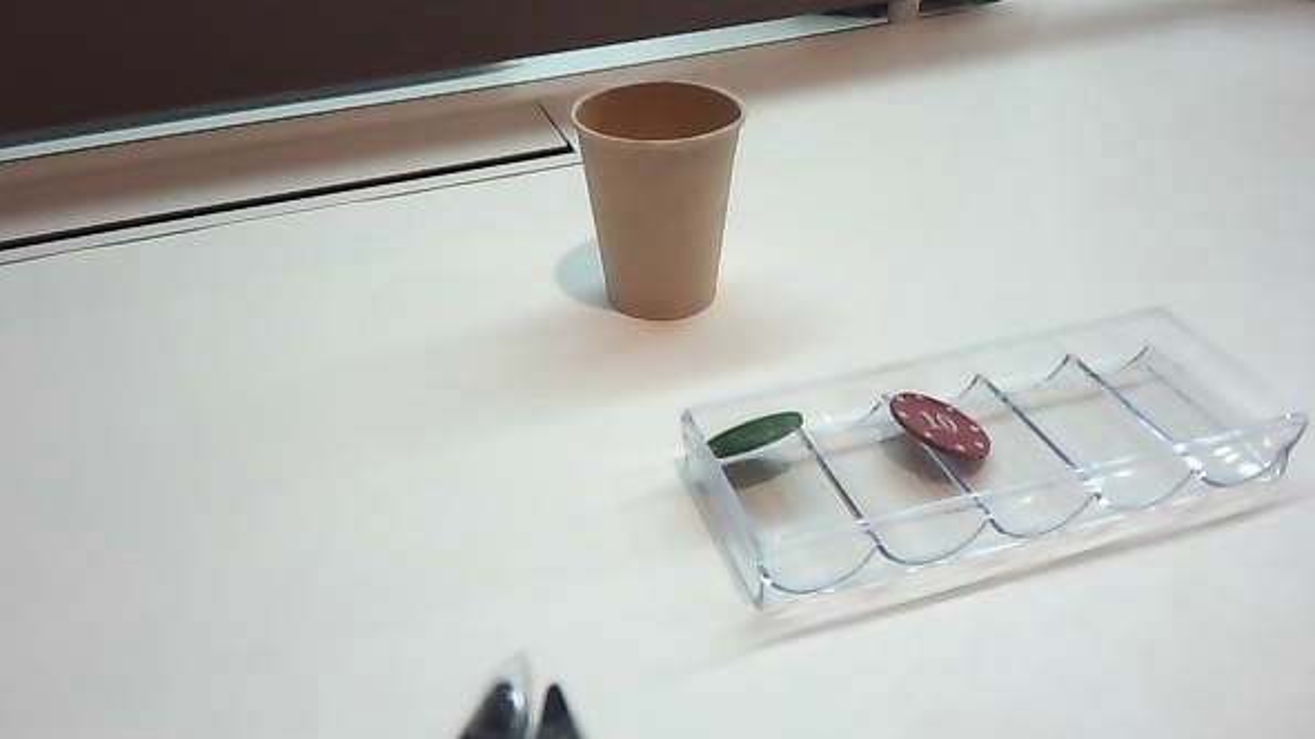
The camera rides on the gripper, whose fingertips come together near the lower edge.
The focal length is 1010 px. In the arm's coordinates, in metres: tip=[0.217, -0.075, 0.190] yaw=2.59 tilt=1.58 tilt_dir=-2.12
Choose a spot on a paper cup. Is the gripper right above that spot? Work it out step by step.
Paper cup: pixel (659, 199)
Going straight down, the gripper lands: below the image
Error right in the image ≈ 0.013 m
Error up in the image ≈ 0.325 m
Image right, in the arm's axes = (cos(yaw), sin(yaw)) = (cos(2.59), sin(2.59)) = (-0.852, 0.524)
Image up, in the arm's axes = (-sin(yaw), cos(yaw)) = (-0.524, -0.852)
Move = error right × image right + error up × image up = 0.013 × (-0.852, 0.524) + 0.325 × (-0.524, -0.852) = (-0.181, -0.270) m
Goal = tip + move = (0.217, -0.075) + (-0.181, -0.270) = (0.036, -0.345) m
Length of the move = √((-0.181)² + (-0.270)²) = 0.325 m
Lined up (within 0.02 m)? 0.325 ≥ 0.02, so no
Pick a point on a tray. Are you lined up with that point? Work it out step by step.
Tray: pixel (1204, 430)
Going straight down, the gripper lands: below the image
Error right in the image ≈ 0.209 m
Error up in the image ≈ 0.251 m
Image right, in the arm's axes = (cos(yaw), sin(yaw)) = (cos(2.59), sin(2.59)) = (-0.852, 0.524)
Image up, in the arm's axes = (-sin(yaw), cos(yaw)) = (-0.524, -0.852)
Move = error right × image right + error up × image up = 0.209 × (-0.852, 0.524) + 0.251 × (-0.524, -0.852) = (-0.310, -0.104) m
Goal = tip + move = (0.217, -0.075) + (-0.310, -0.104) = (-0.093, -0.179) m
Length of the move = √((-0.310)² + (-0.104)²) = 0.327 m
Lined up (within 0.02 m)? 0.327 ≥ 0.02, so no
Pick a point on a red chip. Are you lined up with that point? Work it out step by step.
Red chip: pixel (937, 426)
Going straight down, the gripper lands: below the image
Error right in the image ≈ 0.109 m
Error up in the image ≈ 0.245 m
Image right, in the arm's axes = (cos(yaw), sin(yaw)) = (cos(2.59), sin(2.59)) = (-0.852, 0.524)
Image up, in the arm's axes = (-sin(yaw), cos(yaw)) = (-0.524, -0.852)
Move = error right × image right + error up × image up = 0.109 × (-0.852, 0.524) + 0.245 × (-0.524, -0.852) = (-0.221, -0.152) m
Goal = tip + move = (0.217, -0.075) + (-0.221, -0.152) = (-0.004, -0.227) m
Length of the move = √((-0.221)² + (-0.152)²) = 0.268 m
Lined up (within 0.02 m)? 0.268 ≥ 0.02, so no
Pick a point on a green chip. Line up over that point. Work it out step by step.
Green chip: pixel (757, 435)
Going straight down, the gripper lands: below the image
Error right in the image ≈ 0.042 m
Error up in the image ≈ 0.231 m
Image right, in the arm's axes = (cos(yaw), sin(yaw)) = (cos(2.59), sin(2.59)) = (-0.852, 0.524)
Image up, in the arm's axes = (-sin(yaw), cos(yaw)) = (-0.524, -0.852)
Move = error right × image right + error up × image up = 0.042 × (-0.852, 0.524) + 0.231 × (-0.524, -0.852) = (-0.157, -0.175) m
Goal = tip + move = (0.217, -0.075) + (-0.157, -0.175) = (0.060, -0.250) m
Length of the move = √((-0.157)² + (-0.175)²) = 0.235 m
Lined up to begin with (within 0.02 m)? 0.235 ≥ 0.02, so no
